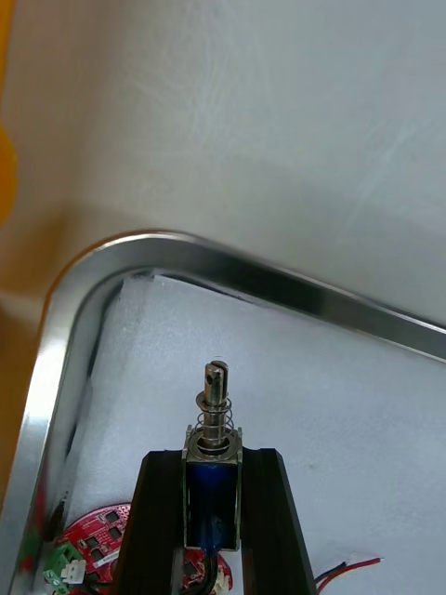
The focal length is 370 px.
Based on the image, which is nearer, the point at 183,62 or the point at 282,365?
the point at 183,62

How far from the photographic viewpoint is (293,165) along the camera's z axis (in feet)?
0.43

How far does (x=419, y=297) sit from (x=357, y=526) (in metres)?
0.12

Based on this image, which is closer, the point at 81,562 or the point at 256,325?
the point at 256,325

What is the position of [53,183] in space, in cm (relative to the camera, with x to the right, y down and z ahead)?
(-5.9, -3.9, 13.3)

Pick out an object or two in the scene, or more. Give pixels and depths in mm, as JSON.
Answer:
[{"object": "metal tray", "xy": [232, 265], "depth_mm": 113}]

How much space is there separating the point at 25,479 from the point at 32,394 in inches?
1.52

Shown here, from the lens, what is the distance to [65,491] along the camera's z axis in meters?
0.17

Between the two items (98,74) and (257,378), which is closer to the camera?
(98,74)

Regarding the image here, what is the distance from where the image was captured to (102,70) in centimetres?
12.2

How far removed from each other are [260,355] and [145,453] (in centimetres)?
7.1

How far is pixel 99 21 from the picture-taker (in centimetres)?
11.7

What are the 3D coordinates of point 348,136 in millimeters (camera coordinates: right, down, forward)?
(48, -54, 129)

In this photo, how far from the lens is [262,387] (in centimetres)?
15.7

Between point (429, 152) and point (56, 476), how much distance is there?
0.645 feet

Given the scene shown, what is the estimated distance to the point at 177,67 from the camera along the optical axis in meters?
0.12

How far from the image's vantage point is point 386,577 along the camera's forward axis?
0.632ft

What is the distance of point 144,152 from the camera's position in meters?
0.13
